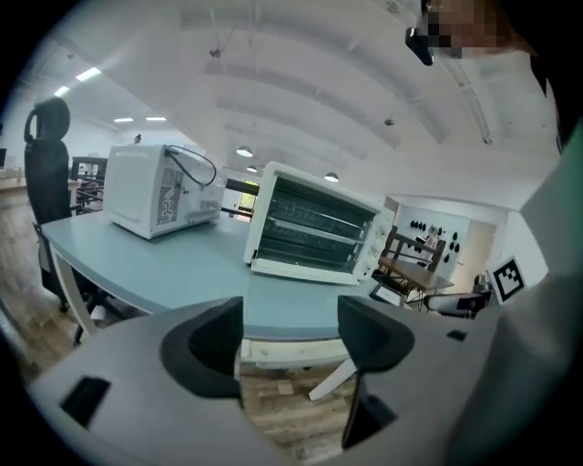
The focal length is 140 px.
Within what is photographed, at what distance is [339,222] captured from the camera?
0.382 metres

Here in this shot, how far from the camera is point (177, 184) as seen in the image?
301 mm

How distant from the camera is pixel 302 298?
0.918 feet

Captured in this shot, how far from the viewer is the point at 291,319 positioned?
211 millimetres

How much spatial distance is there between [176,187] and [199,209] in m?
0.144

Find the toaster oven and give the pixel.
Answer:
(314,228)

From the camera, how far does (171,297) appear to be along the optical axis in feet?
0.530

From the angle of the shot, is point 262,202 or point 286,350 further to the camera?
point 262,202

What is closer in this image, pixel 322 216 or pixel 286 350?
pixel 286 350

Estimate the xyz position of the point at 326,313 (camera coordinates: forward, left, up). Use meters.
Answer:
(0.248, -0.070, -0.166)

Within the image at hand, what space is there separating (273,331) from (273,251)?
0.763 ft

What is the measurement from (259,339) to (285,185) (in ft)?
1.023

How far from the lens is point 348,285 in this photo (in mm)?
394

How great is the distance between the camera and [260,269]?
308mm

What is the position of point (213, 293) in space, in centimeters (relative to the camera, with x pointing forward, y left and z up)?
(21.0, 13.8, -11.0)

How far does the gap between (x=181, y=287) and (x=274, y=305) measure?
0.169m

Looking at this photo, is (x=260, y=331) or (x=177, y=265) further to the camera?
(x=177, y=265)

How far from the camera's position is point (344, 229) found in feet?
1.294
